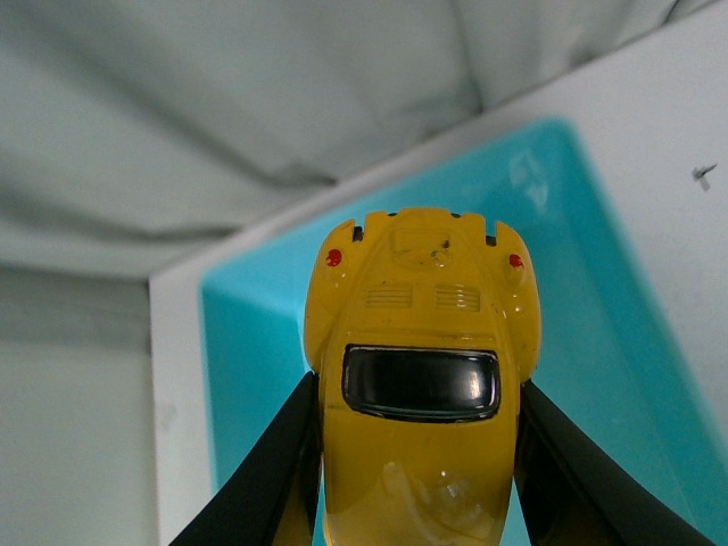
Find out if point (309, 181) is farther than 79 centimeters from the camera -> no
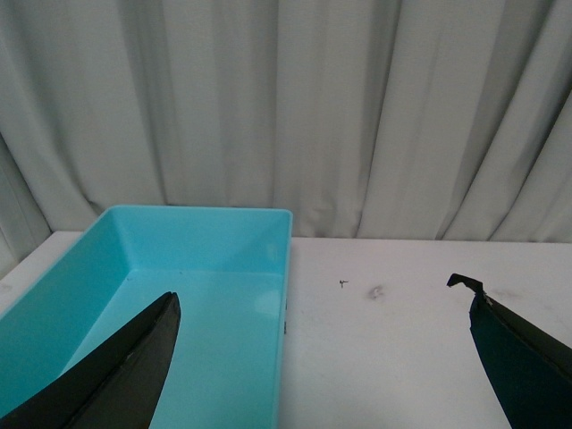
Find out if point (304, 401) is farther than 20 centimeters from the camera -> yes
